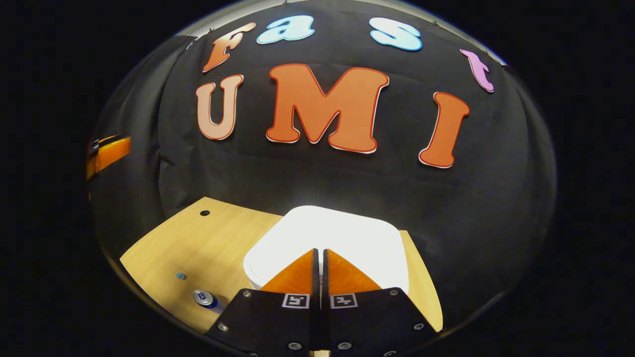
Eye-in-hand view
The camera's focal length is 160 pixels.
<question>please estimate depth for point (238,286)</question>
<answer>333 mm</answer>
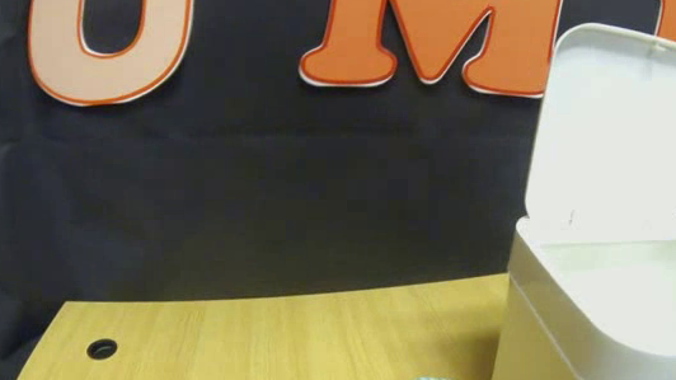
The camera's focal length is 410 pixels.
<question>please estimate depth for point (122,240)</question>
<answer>572 mm</answer>
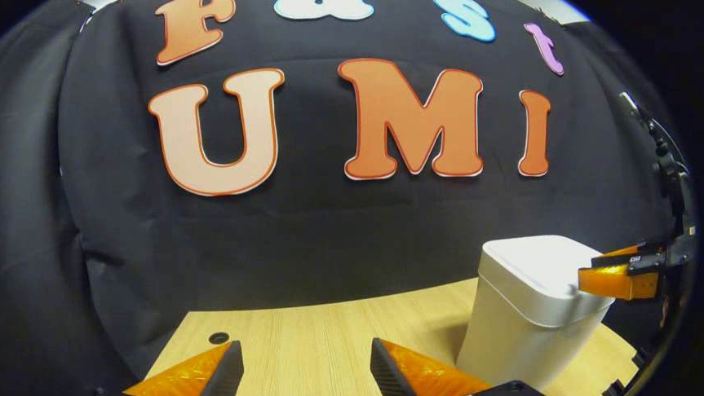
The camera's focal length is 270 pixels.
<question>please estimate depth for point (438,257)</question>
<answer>704 mm</answer>
